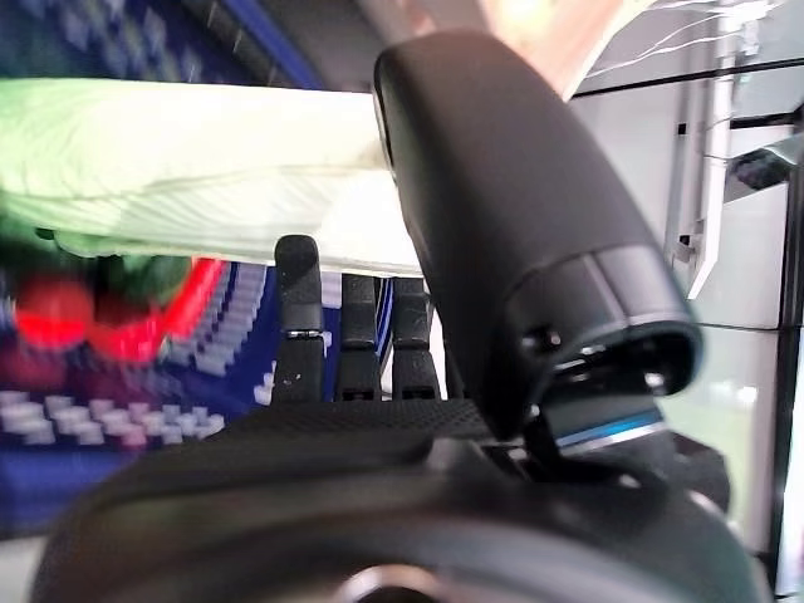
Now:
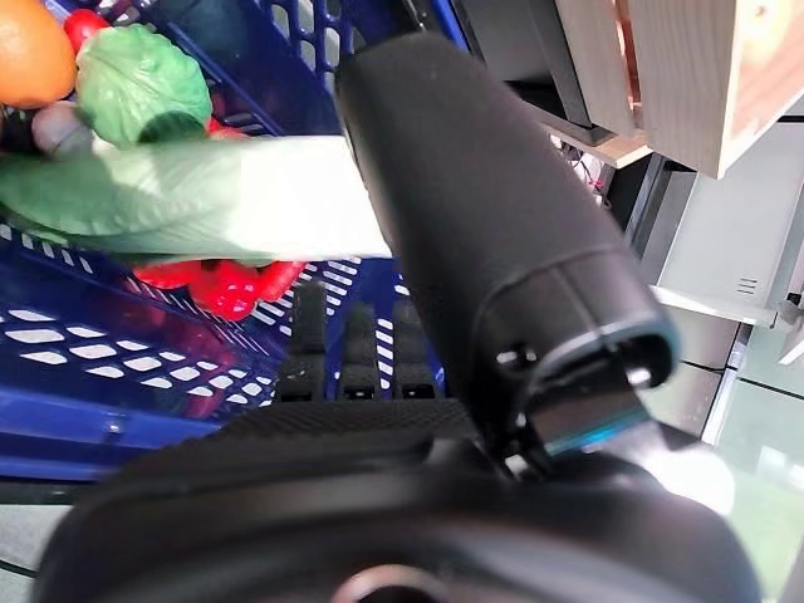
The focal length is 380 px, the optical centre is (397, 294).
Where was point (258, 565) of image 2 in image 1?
on the gripper
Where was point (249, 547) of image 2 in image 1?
on the gripper
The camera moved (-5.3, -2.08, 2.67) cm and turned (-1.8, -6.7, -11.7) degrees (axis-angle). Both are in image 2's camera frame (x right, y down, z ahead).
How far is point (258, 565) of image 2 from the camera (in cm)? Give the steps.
In image 1: it moves with the camera, so can't triangulate
Depth ≈ 4.6 cm
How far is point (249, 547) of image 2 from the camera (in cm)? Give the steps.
In image 1: it moves with the camera, so can't triangulate
Depth ≈ 4.7 cm
